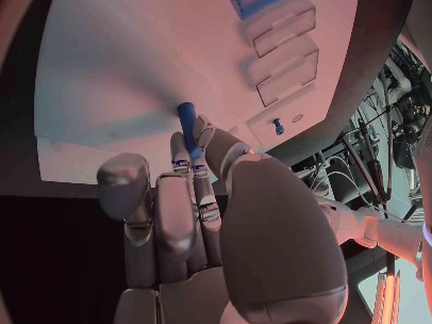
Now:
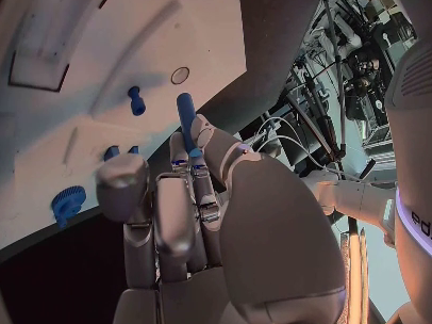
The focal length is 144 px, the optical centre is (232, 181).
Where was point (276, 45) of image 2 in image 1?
[345, 103]
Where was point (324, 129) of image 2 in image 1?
[372, 172]
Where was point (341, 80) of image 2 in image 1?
[390, 124]
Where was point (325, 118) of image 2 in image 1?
[374, 162]
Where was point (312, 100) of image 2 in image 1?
[363, 143]
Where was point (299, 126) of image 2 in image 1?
[350, 167]
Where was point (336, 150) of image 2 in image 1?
[383, 193]
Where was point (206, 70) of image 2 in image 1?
[306, 116]
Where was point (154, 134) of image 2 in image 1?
[260, 148]
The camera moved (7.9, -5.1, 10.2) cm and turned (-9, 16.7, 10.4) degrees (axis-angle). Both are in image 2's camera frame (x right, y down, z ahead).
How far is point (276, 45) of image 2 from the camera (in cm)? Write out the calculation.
Same point in image 1: (345, 103)
Lens distortion: too large to triangulate
Depth ≈ 19.3 cm
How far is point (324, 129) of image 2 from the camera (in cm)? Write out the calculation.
Same point in image 1: (372, 172)
Lens distortion: too large to triangulate
Depth ≈ 60.7 cm
